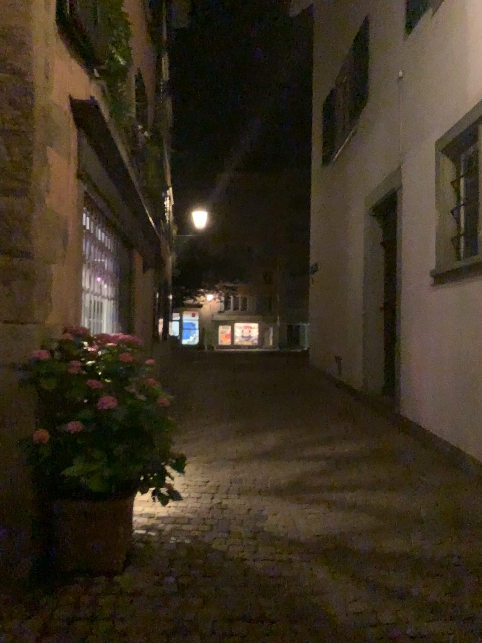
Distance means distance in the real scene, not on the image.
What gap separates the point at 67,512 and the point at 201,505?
1.31 meters

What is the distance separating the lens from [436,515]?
12.4 feet

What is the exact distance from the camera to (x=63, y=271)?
3320 millimetres

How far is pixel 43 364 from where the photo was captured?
2814mm

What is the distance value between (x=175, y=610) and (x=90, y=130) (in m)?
2.99

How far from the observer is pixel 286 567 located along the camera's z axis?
120 inches

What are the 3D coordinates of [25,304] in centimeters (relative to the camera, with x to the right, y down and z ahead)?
(-115, -6, 288)

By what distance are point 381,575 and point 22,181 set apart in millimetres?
2892

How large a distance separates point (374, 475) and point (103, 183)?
330 cm

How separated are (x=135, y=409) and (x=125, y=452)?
0.80ft

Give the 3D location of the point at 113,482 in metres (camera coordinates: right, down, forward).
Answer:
(-0.66, 0.87, 2.80)

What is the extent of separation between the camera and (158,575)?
2.89 metres

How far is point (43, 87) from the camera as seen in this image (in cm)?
299

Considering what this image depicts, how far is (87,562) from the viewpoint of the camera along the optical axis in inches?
115

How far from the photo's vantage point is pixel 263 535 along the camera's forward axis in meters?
3.47

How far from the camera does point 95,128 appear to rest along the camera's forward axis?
3729 millimetres

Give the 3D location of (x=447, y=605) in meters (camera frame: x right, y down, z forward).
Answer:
(1.04, 1.46, 2.70)

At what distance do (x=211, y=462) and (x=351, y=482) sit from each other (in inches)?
51.2
